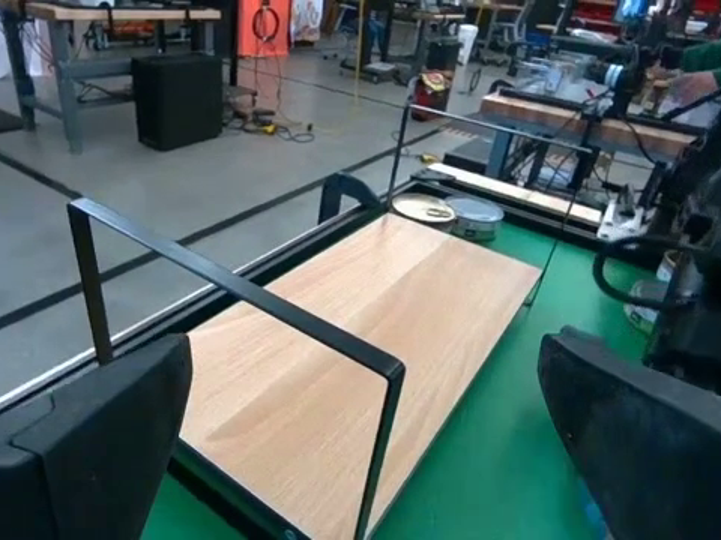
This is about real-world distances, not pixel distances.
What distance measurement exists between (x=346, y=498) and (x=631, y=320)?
1.379ft

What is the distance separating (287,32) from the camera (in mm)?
4636

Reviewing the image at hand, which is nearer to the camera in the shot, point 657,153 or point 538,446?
point 538,446

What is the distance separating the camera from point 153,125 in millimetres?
3168

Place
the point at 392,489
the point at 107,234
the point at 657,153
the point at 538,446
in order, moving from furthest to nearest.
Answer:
1. the point at 107,234
2. the point at 657,153
3. the point at 538,446
4. the point at 392,489

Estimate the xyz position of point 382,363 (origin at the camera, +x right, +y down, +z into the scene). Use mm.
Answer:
(8, 35, 180)

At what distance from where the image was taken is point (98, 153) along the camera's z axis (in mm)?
3024

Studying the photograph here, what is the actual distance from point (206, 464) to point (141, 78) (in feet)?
11.044

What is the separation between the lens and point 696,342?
0.329m

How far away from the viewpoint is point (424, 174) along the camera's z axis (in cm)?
84.5

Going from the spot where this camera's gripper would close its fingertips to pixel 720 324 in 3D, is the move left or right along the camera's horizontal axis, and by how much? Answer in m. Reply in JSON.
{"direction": "right", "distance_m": 0.227}

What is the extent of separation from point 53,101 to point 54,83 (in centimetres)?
12.6

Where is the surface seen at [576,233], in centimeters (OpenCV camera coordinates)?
(30.9, -5.3, 72.2)

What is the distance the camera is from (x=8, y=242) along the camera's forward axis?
6.760ft

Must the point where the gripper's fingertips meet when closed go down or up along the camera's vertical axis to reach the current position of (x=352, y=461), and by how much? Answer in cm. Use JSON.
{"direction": "down", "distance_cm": 9.9}

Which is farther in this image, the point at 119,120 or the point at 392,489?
the point at 119,120

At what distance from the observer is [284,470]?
288 millimetres

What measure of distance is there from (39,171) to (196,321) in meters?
2.886

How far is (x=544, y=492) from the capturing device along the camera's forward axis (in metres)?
0.349

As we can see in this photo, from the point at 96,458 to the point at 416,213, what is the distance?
613 mm

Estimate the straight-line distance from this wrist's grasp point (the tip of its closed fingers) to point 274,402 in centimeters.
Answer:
24.0

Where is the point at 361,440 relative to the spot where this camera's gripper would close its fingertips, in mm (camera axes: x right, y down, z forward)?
(-2, 90, 205)

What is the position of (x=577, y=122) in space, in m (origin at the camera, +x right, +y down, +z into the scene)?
(0.640, -0.439, 1.488)

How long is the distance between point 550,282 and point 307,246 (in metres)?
0.298

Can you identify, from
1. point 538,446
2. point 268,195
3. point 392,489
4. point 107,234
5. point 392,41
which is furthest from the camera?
point 392,41

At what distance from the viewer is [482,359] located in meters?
0.398
